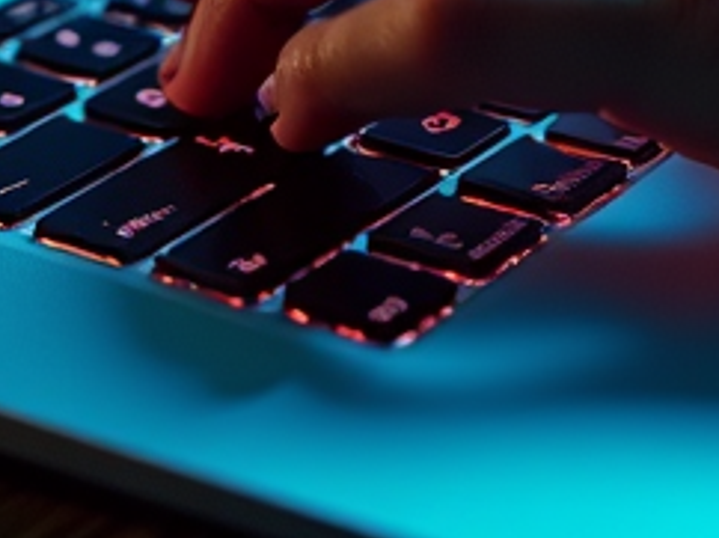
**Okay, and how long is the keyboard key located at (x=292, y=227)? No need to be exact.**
Approx. 30 millimeters

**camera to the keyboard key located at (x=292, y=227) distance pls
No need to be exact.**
Approx. 479 millimeters

